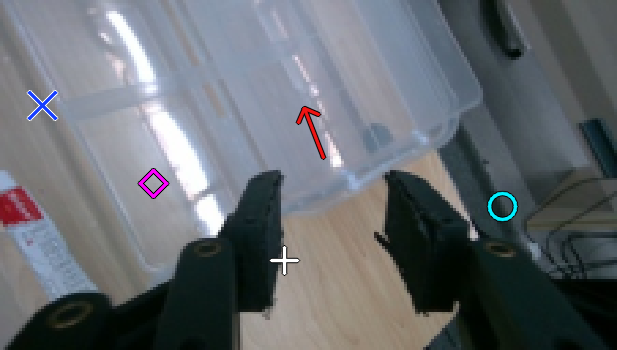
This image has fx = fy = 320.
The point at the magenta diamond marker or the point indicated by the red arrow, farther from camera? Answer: The point indicated by the red arrow.
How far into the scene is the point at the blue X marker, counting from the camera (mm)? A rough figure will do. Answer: Approx. 273 mm.
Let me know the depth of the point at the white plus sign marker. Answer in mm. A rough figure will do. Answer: Approx. 336 mm.
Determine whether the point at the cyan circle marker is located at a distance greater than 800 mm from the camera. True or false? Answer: True.
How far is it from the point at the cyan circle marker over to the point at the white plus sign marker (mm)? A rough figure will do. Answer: Approx. 1284 mm.
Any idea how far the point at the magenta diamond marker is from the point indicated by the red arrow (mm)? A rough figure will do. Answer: Approx. 181 mm.
